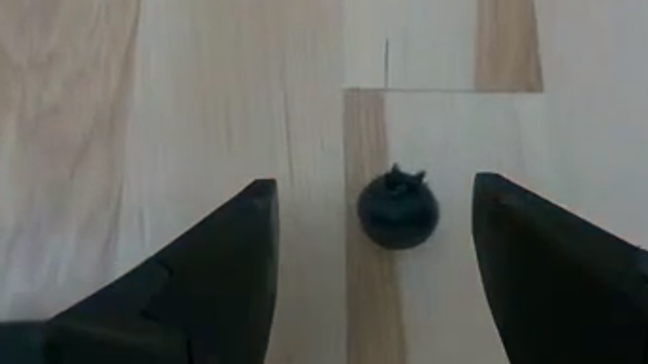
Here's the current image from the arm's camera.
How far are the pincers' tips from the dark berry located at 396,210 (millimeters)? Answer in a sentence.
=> The dark berry located at 396,210 sits 6 mm from the gripper's fingertips.
